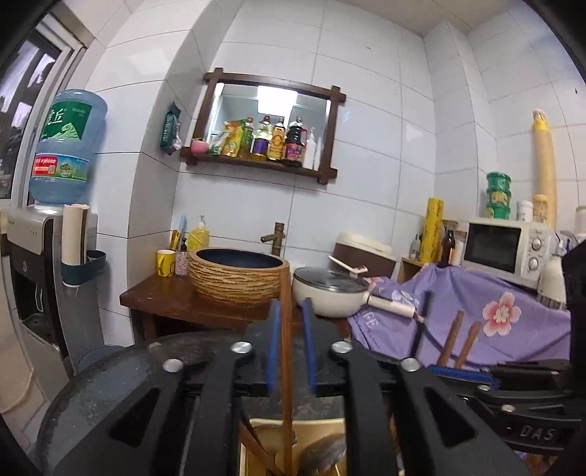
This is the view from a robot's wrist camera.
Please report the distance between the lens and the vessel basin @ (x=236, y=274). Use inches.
25.9
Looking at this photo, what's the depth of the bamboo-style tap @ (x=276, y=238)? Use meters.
1.004
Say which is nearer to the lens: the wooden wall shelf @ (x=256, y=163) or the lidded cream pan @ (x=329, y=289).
lidded cream pan
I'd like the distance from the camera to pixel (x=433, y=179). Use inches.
47.0
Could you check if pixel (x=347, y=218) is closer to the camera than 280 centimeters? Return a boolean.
true
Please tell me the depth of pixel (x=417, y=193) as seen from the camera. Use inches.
46.8
